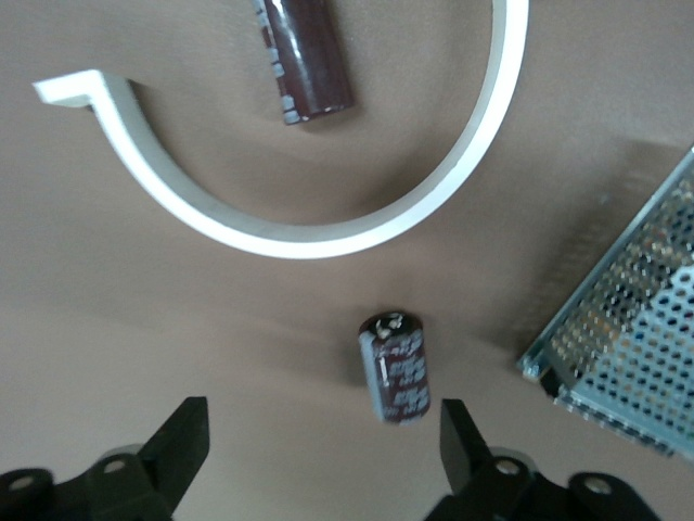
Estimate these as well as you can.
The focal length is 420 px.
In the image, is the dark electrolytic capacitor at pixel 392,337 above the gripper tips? yes
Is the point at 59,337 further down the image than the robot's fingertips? no
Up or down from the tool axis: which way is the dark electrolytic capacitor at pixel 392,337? up
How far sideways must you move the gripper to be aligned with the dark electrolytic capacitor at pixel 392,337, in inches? right: 1.1
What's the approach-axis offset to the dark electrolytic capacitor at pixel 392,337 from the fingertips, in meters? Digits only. 0.029
